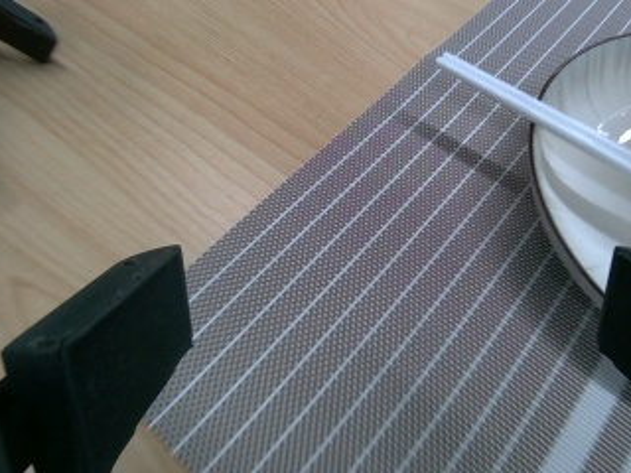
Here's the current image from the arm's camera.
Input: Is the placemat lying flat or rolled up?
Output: The placemat is lying flat on the table.
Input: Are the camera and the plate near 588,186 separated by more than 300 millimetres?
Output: no
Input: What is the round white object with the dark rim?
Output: It is a dish, such as a bowl or plate.
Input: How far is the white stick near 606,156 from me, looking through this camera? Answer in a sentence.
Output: The depth of the white stick near 606,156 is 162 millimetres.
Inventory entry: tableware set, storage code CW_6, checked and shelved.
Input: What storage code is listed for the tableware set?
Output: The storage code listed is CW_6.
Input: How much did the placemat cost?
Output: The photo can't show what the placemat cost.
